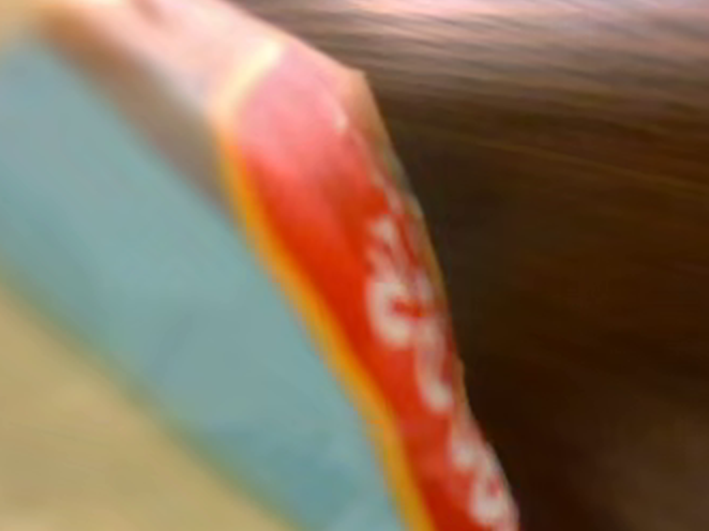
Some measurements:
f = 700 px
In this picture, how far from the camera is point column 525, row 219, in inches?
I'd say 3.1 in.
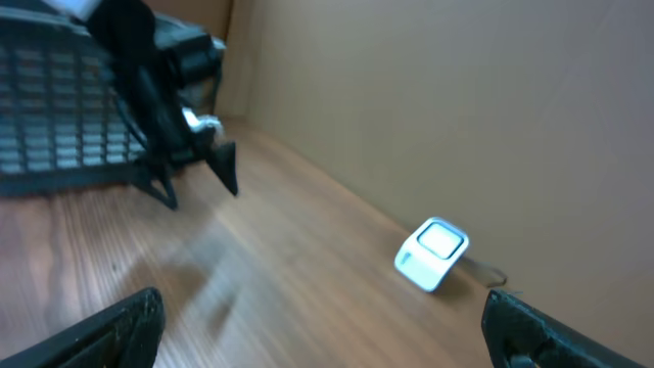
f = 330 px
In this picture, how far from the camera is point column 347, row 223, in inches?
I'd say 28.5 in.
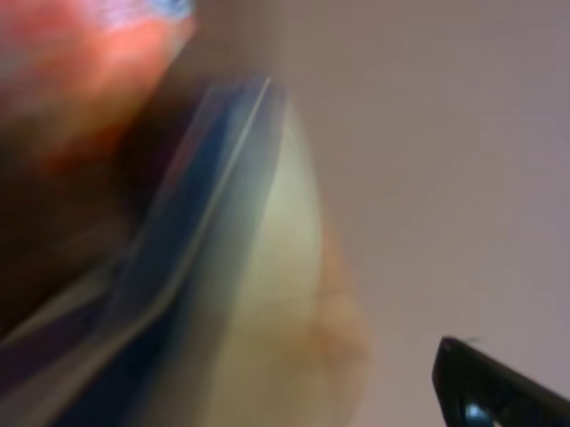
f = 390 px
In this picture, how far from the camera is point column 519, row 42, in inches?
I'd say 12.2 in.
